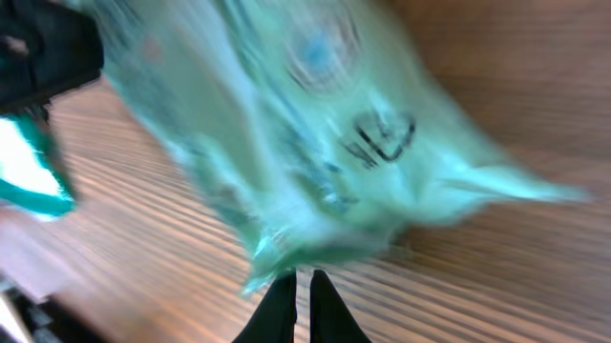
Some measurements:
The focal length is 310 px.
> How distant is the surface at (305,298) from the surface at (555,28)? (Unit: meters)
Estimated: 0.117 meters.
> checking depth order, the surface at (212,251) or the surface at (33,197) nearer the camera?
Going with the surface at (212,251).
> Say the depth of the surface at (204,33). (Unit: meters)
Its depth is about 0.085 meters.
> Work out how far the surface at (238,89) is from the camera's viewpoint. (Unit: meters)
0.087 meters, roughly.
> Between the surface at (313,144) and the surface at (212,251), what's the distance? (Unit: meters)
Straight line: 0.093 meters.
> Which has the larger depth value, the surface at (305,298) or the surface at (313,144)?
The surface at (305,298) is deeper.
